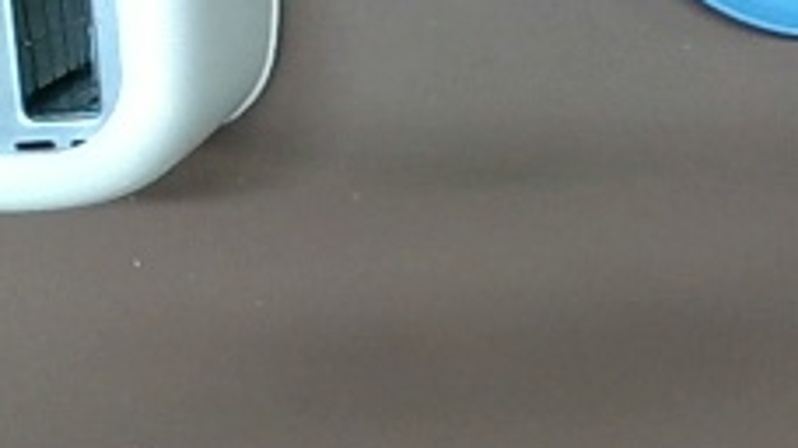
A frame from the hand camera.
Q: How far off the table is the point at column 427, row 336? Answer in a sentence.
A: Relative to the table, the height of the point at column 427, row 336 is 0.0 centimeters.
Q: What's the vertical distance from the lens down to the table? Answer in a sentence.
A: The camera is 58.9 centimeters above the table.
